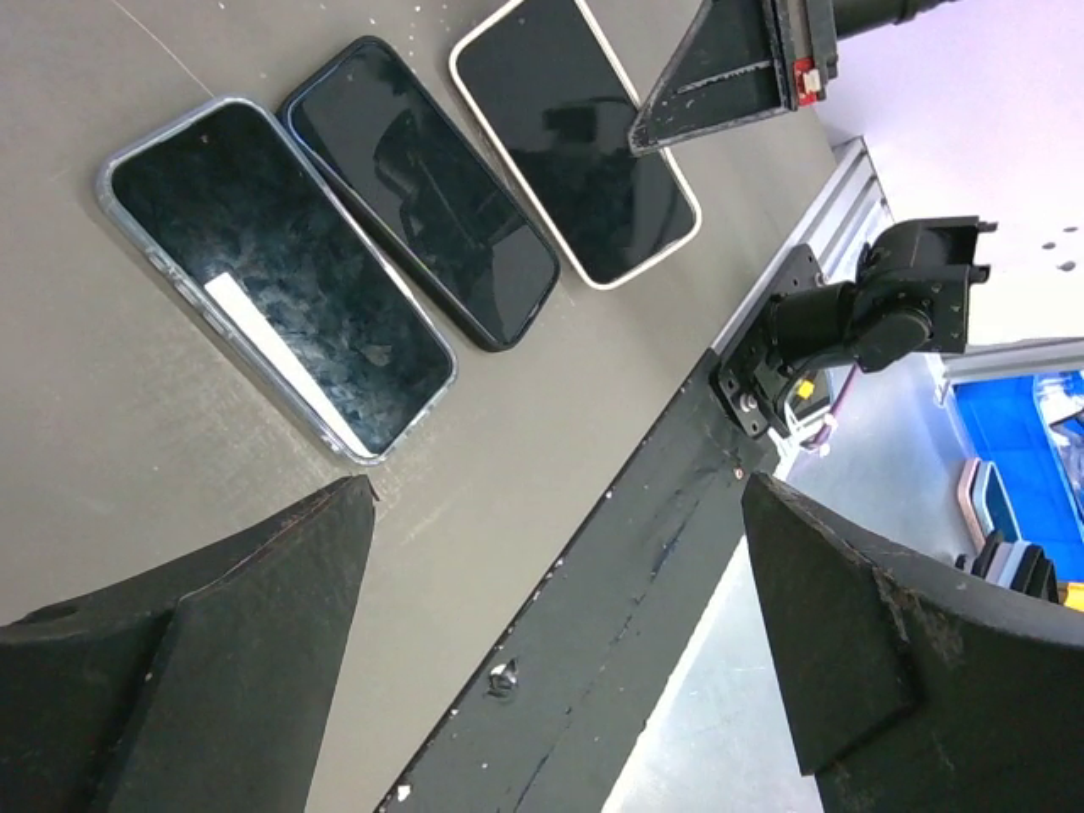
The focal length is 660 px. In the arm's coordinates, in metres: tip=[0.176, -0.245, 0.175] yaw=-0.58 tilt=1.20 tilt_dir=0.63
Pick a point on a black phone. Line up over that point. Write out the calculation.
Black phone: pixel (544, 83)
Going straight down, the gripper lands at: (298, 512)
Error right in the picture ≈ 0.112 m
Error up in the picture ≈ 0.238 m
Picture right, in the arm's axes = (cos(yaw), sin(yaw)) = (cos(-0.58), sin(-0.58)) = (0.836, -0.548)
Picture up, in the arm's axes = (-sin(yaw), cos(yaw)) = (0.548, 0.836)
Move = error right × picture right + error up × picture up = 0.112 × (0.836, -0.548) + 0.238 × (0.548, 0.836) = (0.224, 0.138) m
Target = tip + move = (0.176, -0.245) + (0.224, 0.138) = (0.400, -0.107) m
Distance to move = √(0.224² + 0.138²) = 0.263 m
Lined up to begin with (within 0.02 m)? 0.263 ≥ 0.02, so no
